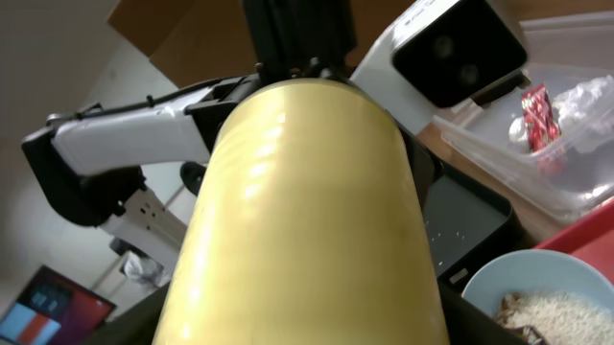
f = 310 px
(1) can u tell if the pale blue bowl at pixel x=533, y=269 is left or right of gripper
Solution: right
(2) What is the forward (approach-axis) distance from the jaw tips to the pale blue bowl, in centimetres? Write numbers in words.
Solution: fifteen centimetres
